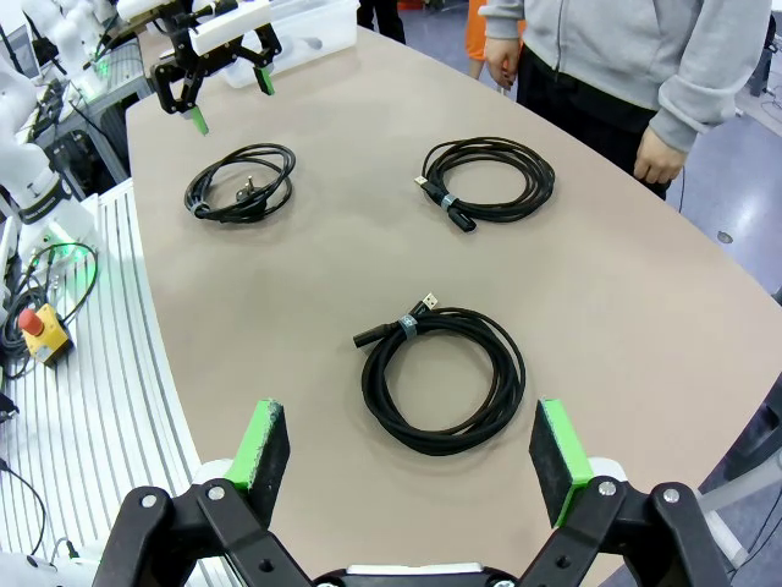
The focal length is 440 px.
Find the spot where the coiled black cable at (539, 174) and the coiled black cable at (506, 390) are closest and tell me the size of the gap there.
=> 10 cm
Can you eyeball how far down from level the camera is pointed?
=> 52 degrees
